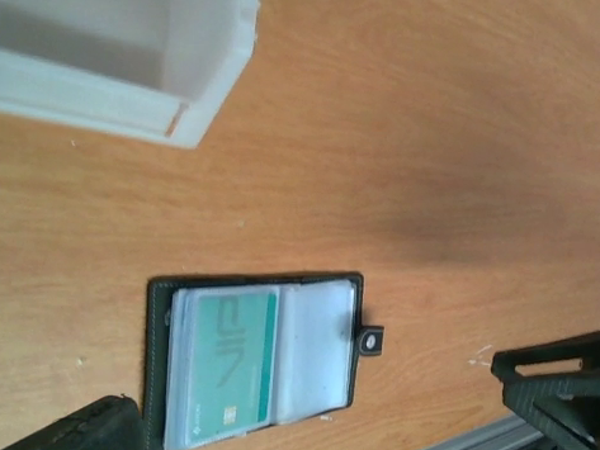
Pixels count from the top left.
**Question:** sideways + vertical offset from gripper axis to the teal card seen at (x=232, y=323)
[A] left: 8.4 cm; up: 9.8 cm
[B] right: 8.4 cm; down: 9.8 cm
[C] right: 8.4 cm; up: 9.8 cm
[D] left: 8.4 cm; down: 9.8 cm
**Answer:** D

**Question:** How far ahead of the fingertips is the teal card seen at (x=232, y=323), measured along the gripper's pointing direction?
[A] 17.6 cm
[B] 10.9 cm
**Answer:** A

